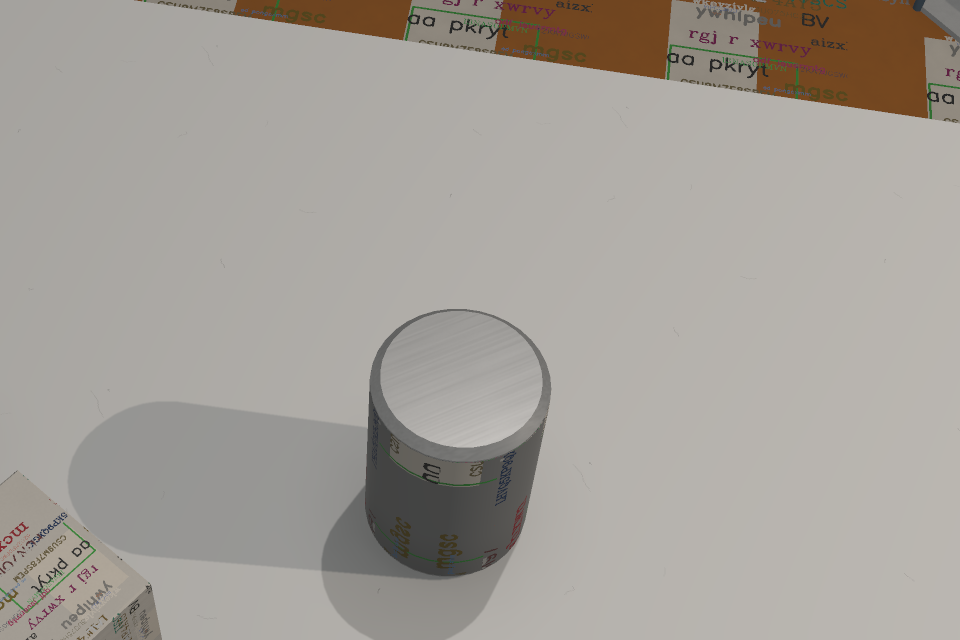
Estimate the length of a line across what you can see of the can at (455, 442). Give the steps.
Actual span ≈ 7.2 cm
Opposite edges: (367, 439), (540, 446)
Apparent span = sqrt((540 - 367)^2 + (446 - 439)^2) = 173 px
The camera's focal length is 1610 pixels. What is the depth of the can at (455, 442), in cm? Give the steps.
Distance from the camera = focal length * actual span / apparent span = 1610 * 7.2 / 173 = 67.0 cm
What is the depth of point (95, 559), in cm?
52.2
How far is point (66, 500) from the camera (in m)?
0.73
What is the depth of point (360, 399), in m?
0.77
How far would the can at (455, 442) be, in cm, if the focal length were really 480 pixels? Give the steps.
Distance from the camera = focal length * actual span / apparent span = 480 * 7.2 / 173 = 20.0 cm
